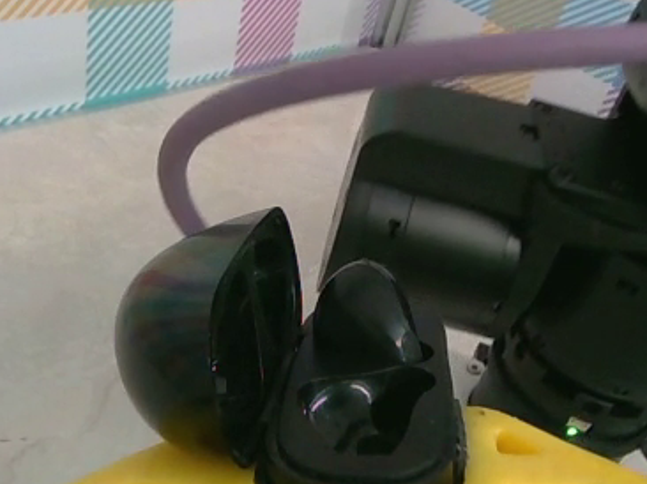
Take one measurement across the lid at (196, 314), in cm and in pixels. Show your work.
Real size ≈ 2.1 cm
Endpoints: (127, 290), (290, 348)
Size in pixels = √((290 − 127)² + (348 − 290)²) = 173 px
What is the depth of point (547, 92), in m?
0.825
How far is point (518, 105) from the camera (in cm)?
21.3
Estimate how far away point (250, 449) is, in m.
0.072
